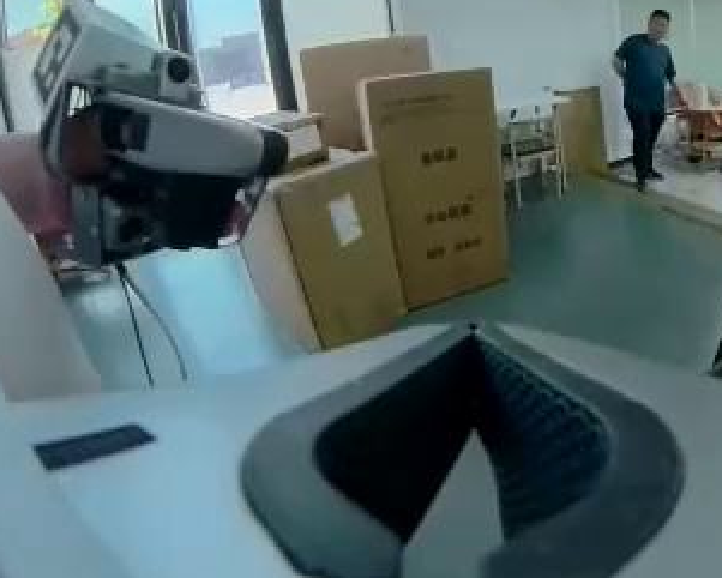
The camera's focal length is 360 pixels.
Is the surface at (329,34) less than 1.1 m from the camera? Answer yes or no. No
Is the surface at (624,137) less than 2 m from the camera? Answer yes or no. No
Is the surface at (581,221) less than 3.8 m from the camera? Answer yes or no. Yes
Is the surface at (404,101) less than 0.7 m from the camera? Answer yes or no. No
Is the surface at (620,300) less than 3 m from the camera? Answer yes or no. Yes
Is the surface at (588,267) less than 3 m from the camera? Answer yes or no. Yes
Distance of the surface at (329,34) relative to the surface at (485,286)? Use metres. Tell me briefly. About 2.50 m.
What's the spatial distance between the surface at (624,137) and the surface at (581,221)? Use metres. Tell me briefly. 2.22 m or so.
